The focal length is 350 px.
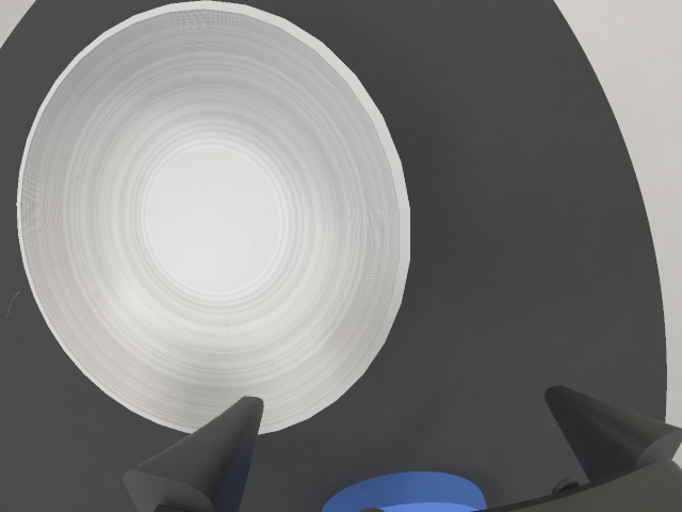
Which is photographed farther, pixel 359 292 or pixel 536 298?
pixel 536 298

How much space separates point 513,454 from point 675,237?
1266 mm

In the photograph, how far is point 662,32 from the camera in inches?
25.42

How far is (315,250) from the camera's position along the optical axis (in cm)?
13.5

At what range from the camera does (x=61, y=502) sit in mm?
229

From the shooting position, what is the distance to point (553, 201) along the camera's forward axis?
13.4 cm

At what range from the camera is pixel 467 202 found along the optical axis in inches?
5.35

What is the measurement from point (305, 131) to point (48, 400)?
26.8 centimetres

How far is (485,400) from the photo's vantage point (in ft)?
0.524

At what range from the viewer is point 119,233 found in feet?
0.452

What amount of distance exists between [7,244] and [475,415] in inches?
11.88

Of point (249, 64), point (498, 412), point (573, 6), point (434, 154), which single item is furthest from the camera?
point (573, 6)

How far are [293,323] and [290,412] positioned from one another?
0.036 m

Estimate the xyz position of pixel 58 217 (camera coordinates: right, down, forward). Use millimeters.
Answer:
(-123, -17, 116)

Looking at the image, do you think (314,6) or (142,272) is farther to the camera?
(142,272)

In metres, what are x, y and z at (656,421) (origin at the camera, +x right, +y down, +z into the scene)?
(0.078, 0.041, 0.053)

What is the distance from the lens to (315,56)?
0.085 metres
